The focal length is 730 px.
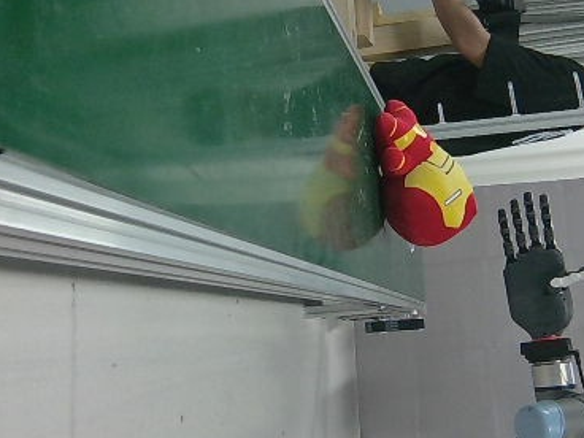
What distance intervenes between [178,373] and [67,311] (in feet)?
0.738

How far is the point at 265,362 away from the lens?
1089 millimetres

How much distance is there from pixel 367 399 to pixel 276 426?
677mm

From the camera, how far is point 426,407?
1717 millimetres

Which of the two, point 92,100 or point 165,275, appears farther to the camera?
point 165,275

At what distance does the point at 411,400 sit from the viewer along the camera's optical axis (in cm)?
173.0

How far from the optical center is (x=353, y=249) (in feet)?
2.485

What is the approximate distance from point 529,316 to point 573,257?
0.405 meters

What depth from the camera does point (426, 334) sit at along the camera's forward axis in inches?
68.43

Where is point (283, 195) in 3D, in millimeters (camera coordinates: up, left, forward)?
(16, 6, 504)

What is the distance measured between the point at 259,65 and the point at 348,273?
299 mm

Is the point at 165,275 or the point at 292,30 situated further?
the point at 292,30

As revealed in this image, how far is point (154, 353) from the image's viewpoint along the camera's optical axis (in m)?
0.751

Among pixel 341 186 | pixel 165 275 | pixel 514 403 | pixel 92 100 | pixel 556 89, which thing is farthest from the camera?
pixel 556 89

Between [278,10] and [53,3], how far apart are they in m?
0.318

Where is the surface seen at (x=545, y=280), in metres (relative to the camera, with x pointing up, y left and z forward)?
(-0.113, -0.469, 1.337)

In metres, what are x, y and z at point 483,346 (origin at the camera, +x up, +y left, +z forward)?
(-0.298, -0.445, 1.693)

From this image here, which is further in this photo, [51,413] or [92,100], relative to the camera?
[51,413]

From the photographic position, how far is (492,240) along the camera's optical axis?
1.724 metres

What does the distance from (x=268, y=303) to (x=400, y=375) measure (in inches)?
28.53

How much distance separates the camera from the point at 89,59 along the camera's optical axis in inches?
10.28

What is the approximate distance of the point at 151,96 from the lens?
1.016 ft

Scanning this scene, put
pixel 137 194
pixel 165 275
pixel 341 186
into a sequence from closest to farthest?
pixel 137 194
pixel 165 275
pixel 341 186
